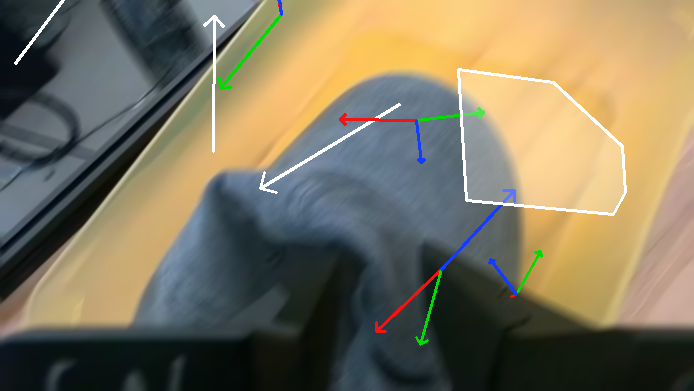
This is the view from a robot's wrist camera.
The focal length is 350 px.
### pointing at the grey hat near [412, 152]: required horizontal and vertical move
Move the gripper 0.014m to the right and 0.026m up.

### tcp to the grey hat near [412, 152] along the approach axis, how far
Estimated 0.037m.

